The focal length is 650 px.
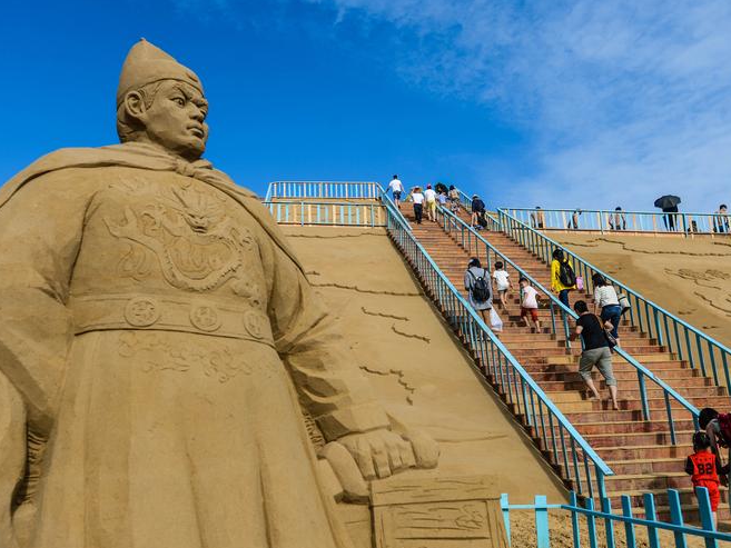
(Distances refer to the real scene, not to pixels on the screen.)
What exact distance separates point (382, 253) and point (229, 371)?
40.5 feet

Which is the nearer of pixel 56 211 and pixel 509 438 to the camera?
pixel 56 211

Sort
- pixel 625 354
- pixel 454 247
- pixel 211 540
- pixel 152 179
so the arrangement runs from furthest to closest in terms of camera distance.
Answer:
pixel 454 247
pixel 625 354
pixel 152 179
pixel 211 540

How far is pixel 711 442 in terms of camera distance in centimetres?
621

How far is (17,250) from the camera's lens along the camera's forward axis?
7.34 ft

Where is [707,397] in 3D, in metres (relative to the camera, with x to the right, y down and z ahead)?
(4.53, 1.64, 8.75)

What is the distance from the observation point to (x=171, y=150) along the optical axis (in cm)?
283

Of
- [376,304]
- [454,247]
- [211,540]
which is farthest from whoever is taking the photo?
[454,247]

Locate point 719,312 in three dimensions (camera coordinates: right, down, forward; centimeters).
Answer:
(671, 74, 1252)

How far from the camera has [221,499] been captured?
83.7 inches

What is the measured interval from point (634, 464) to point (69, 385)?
6.33 metres

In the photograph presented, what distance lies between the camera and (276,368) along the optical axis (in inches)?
99.7

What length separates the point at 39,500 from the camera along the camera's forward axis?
6.58ft

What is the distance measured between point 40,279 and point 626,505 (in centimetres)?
357

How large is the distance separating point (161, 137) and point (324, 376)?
4.10ft

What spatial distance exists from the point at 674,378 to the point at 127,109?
874 centimetres

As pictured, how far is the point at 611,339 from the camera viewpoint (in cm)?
904

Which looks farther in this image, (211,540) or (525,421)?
(525,421)

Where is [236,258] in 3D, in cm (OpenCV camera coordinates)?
(-51, -6, 257)

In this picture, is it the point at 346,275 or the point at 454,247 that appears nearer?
the point at 346,275

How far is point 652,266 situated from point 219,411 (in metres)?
14.5

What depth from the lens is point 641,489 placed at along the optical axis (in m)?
6.68

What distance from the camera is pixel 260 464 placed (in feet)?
7.50
